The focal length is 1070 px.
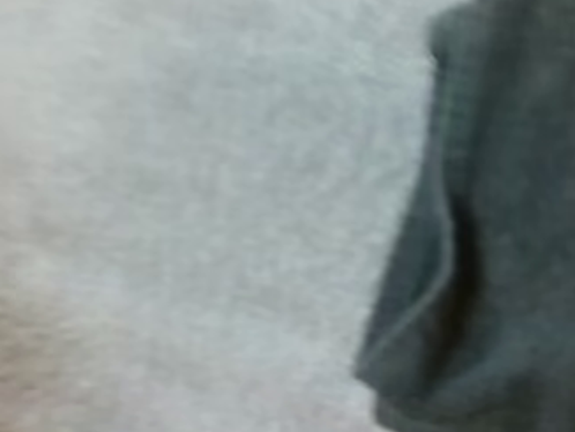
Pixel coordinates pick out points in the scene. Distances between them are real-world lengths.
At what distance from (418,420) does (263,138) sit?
11.6 cm

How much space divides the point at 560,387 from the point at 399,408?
0.177ft

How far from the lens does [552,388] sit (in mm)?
307

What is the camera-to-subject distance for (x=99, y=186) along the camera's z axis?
425 millimetres

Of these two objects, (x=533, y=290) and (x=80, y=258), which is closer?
(x=533, y=290)

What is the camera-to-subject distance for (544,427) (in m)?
0.31

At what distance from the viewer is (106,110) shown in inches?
16.86

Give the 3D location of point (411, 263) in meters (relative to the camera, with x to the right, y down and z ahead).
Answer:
(0.039, 0.015, 0.339)

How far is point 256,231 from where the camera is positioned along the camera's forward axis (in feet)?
1.24

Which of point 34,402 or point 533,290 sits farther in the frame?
point 34,402

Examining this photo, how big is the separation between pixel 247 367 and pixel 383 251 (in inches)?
2.63

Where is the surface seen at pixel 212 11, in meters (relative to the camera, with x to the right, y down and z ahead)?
(-0.027, -0.075, 0.403)

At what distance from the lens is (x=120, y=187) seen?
419mm

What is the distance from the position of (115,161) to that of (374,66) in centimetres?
11.8

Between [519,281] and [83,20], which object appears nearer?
[519,281]

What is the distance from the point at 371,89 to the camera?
35.8 centimetres

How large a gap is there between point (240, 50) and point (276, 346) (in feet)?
0.35

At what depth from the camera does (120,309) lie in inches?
16.21

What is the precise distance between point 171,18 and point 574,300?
0.19m

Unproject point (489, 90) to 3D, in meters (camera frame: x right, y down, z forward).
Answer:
(0.062, -0.039, 0.331)

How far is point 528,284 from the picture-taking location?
1.036 ft
